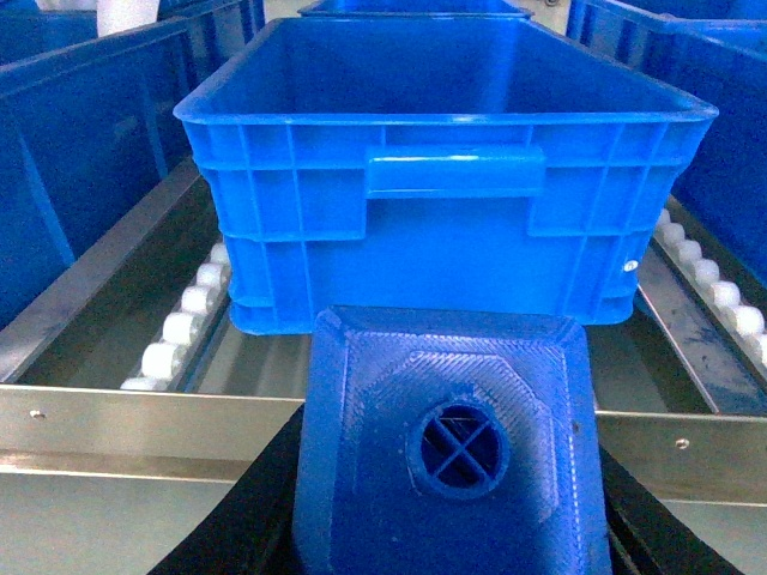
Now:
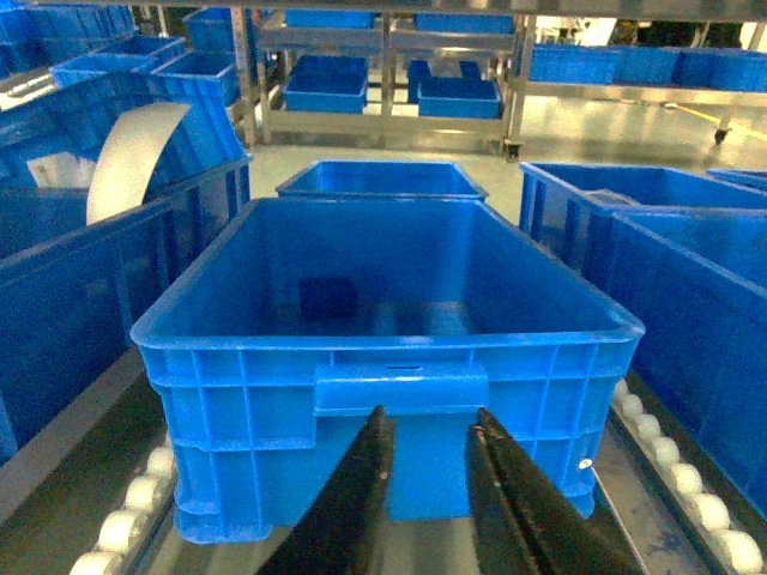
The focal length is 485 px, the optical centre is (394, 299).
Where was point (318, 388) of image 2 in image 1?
[369, 169]
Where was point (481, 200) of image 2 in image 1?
[526, 18]
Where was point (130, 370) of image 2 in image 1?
[167, 197]
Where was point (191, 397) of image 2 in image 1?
[239, 181]
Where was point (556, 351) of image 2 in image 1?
[620, 132]
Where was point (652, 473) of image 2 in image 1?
[690, 290]
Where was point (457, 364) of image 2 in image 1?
[513, 146]
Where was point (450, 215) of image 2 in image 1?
[491, 34]
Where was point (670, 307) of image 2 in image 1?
[731, 126]
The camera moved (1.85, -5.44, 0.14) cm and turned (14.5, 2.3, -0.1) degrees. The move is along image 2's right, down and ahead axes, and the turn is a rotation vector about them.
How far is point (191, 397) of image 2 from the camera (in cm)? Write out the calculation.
Match in image 1: (239, 181)
Lens distortion: small
With the camera's turn undone = (239, 181) rotated by (-14.5, -2.3, 0.1) degrees = (222, 305)
Shift in y = 305 - 397 = -92 px
Pixels from centre = 305 - 299 = 6 px
Depth = (focal length * move down - pixels from centre * move ahead) / shift = (485 * (-5.44) - 6 * 0.14) / (-92) = (-2638.4 - 0.84) / (-92) = -2639.24 / (-92) = 28.7 cm
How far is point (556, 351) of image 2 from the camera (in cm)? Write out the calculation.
Match in image 1: (620, 132)
Lens distortion: small
With the camera's turn undone = (620, 132) rotated by (-14.5, -2.3, 0.1) degrees = (586, 263)
Shift in y = 263 - 351 = -88 px
Pixels from centre = 263 - 299 = -36 px
Depth = (focal length * move down - pixels from centre * move ahead) / shift = (485 * (-5.44) - (-36) * 0.14) / (-88) = (-2638.4 - (-5.04)) / (-88) = -2633.36 / (-88) = 29.9 cm
